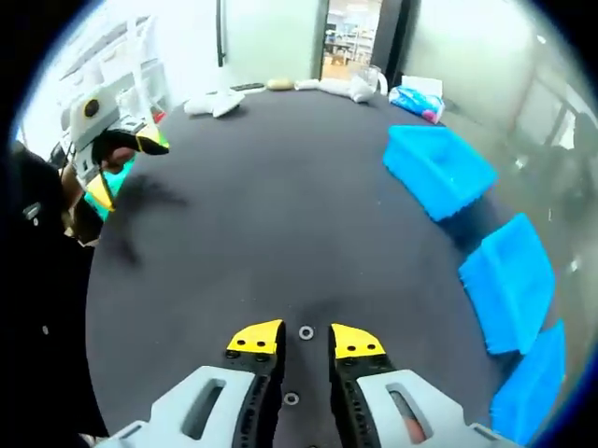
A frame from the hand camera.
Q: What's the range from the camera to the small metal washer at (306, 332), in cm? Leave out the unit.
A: 12.5
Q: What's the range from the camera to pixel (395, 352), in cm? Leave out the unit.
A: 11.7
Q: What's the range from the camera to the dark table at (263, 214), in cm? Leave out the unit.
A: 17.9
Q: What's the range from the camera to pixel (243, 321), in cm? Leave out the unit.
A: 12.6
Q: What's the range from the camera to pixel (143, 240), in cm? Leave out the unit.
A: 15.3
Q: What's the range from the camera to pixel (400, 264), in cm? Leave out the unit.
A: 15.8
